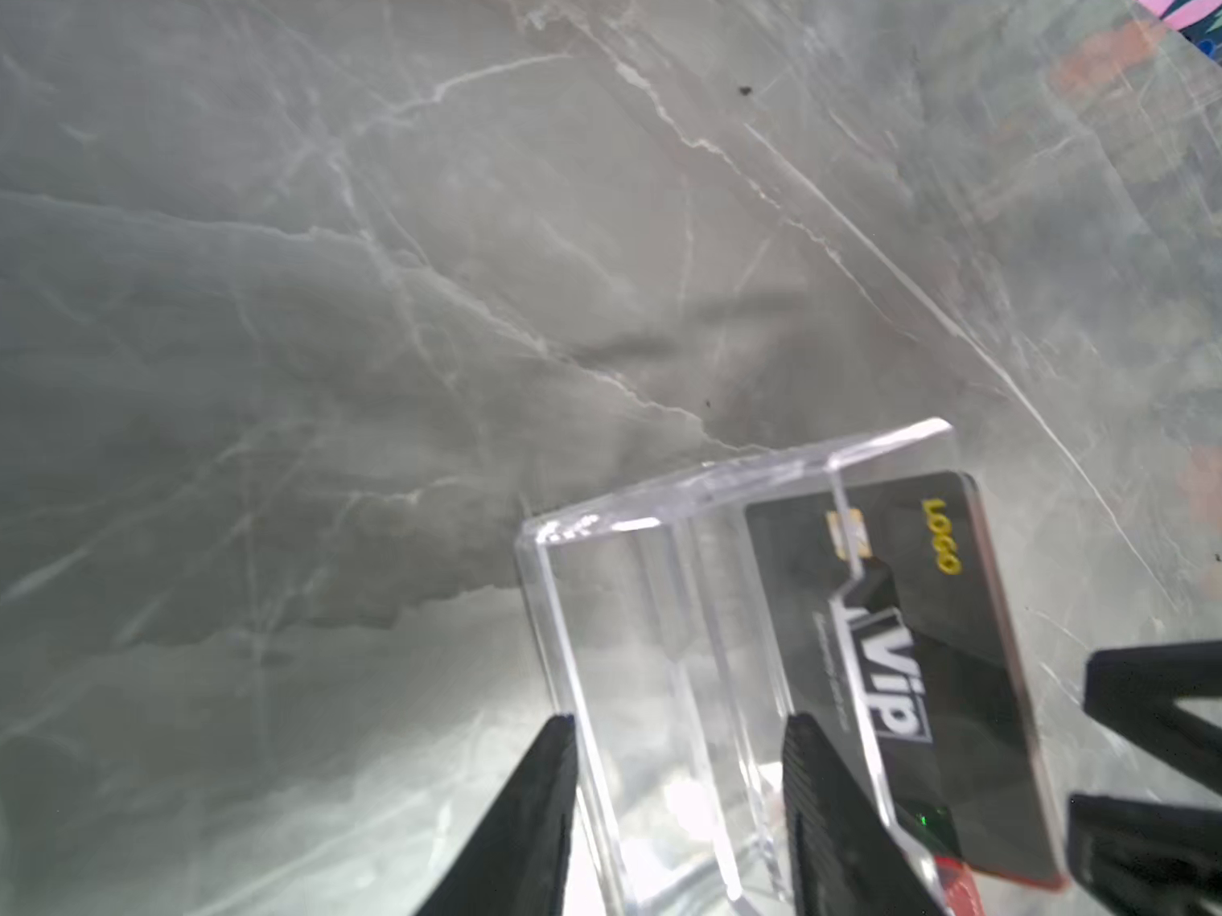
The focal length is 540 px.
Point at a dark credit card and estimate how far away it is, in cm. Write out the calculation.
Pixel: (921, 609)
Opposite edges: (858, 487), (939, 854)
Size in pixels = √((939 − 858)² + (854 − 487)²) = 376 px
Real size ≈ 8.3 cm
Depth = focal length × real size / size in pixels = 540 × 8.3 / 376 = 11.9 cm
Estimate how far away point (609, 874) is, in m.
0.14
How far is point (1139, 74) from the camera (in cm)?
38.4
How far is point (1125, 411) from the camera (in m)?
0.31
